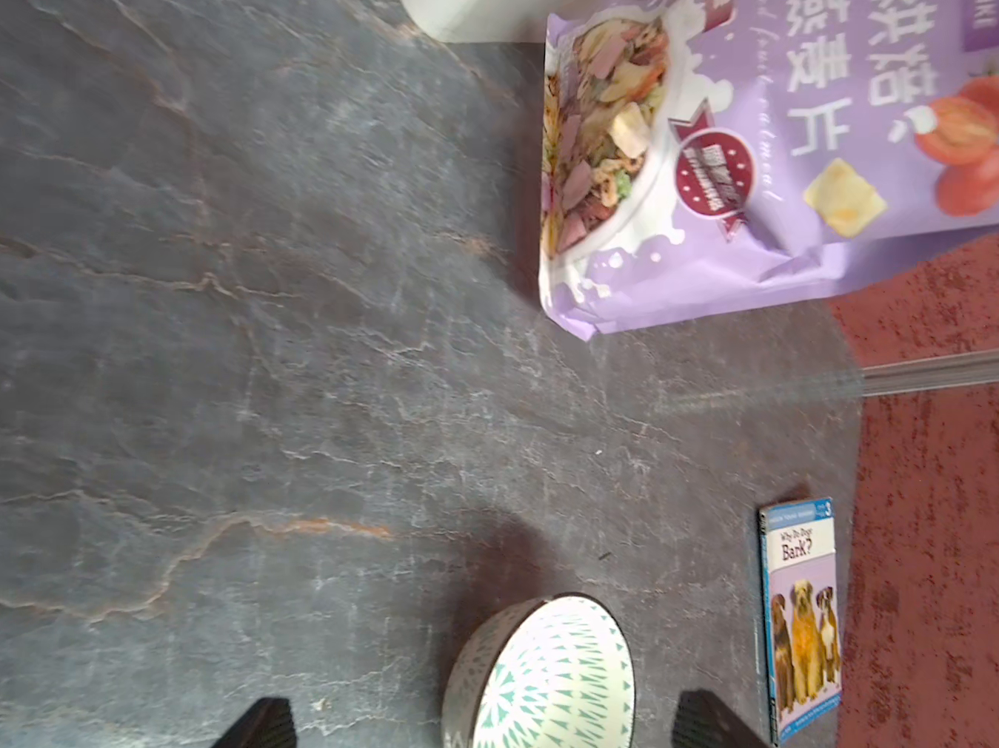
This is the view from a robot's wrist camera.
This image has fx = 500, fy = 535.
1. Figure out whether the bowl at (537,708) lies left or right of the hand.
right
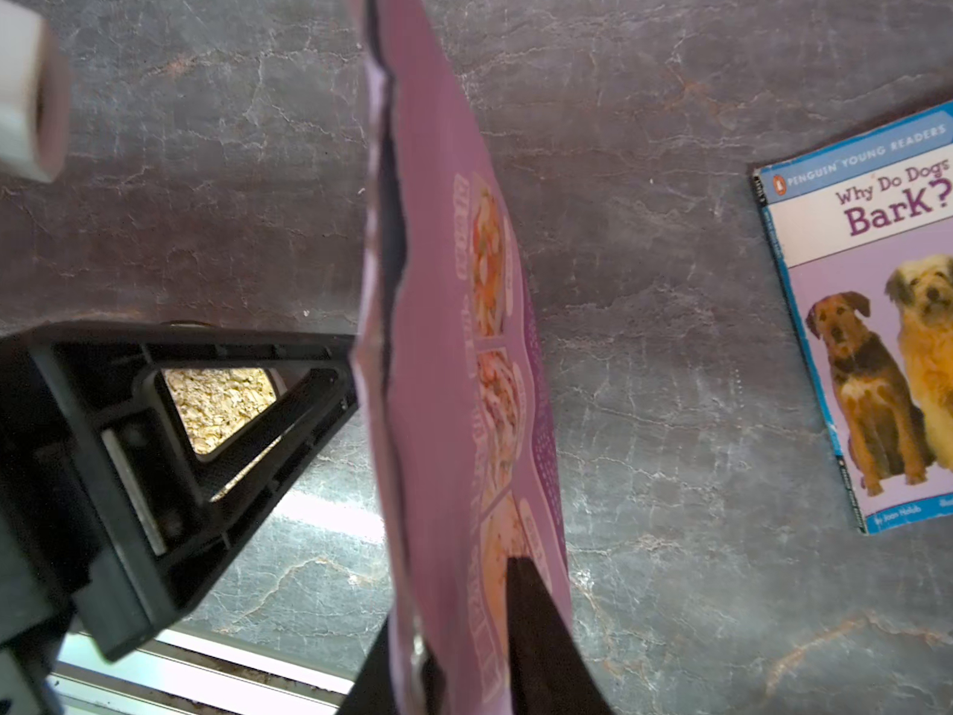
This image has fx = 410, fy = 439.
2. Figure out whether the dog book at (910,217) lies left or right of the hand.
right
